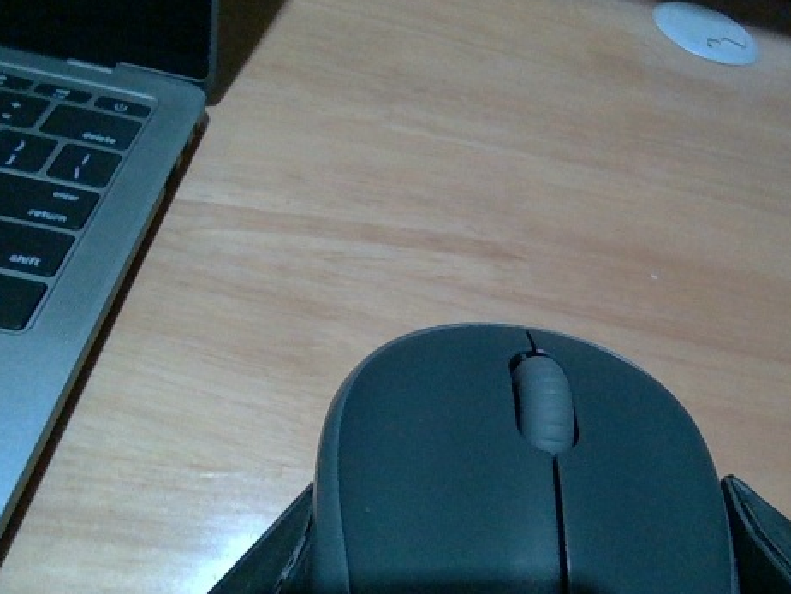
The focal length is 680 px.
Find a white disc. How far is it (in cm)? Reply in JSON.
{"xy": [704, 33], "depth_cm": 41.1}
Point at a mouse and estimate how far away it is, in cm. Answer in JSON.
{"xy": [529, 570], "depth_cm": 7.6}
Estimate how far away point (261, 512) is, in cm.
17.3
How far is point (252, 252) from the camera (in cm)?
22.6
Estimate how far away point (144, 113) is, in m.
0.24
